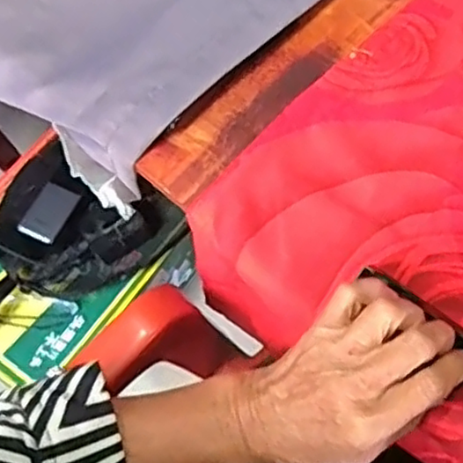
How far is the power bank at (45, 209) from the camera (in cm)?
85.9
